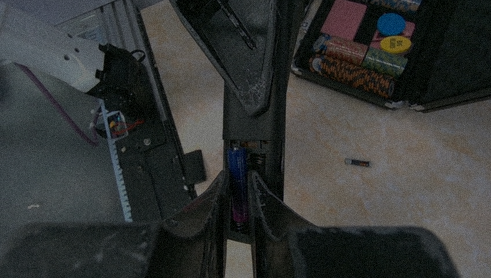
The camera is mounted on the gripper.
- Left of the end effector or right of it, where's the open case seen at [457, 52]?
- right
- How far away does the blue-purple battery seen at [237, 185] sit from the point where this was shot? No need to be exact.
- 14cm
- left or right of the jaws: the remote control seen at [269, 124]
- right
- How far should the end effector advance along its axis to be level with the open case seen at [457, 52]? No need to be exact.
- 28cm
